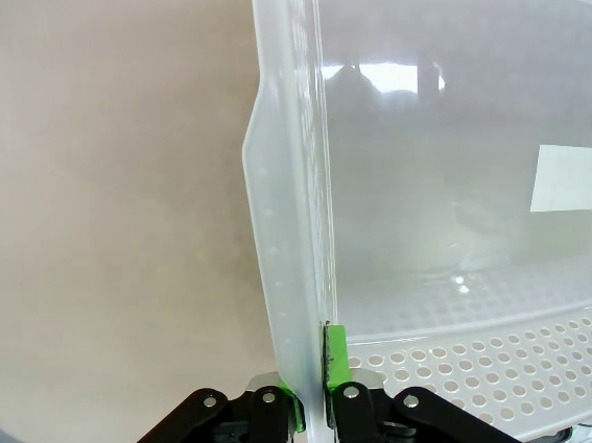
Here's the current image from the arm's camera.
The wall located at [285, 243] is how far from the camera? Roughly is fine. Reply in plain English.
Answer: Looking through the camera, the wall located at [285, 243] is about 9cm away.
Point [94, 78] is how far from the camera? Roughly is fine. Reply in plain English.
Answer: Looking through the camera, point [94, 78] is about 15cm away.
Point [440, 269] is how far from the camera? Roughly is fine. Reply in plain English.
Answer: Looking through the camera, point [440, 269] is about 19cm away.
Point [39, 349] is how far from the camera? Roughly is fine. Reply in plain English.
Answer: Looking through the camera, point [39, 349] is about 22cm away.
